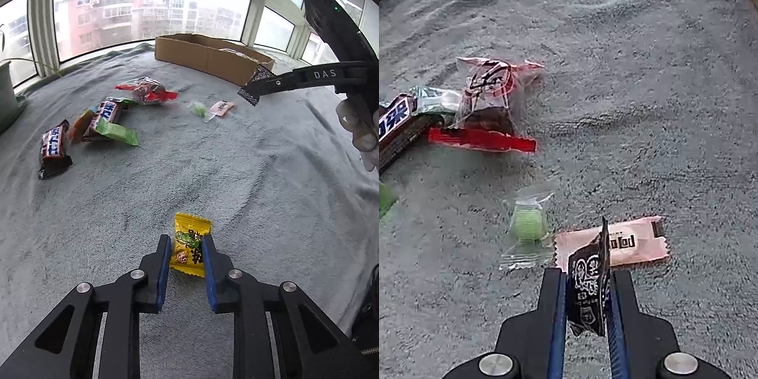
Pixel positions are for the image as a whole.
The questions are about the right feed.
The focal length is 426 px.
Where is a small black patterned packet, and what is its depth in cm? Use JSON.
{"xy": [591, 284], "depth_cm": 11.1}
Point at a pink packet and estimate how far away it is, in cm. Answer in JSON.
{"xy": [634, 246], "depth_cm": 18.2}
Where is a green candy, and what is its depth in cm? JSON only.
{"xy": [528, 225], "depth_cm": 19.1}
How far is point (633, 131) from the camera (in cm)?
22.1
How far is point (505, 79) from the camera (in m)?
0.220
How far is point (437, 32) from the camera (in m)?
0.317
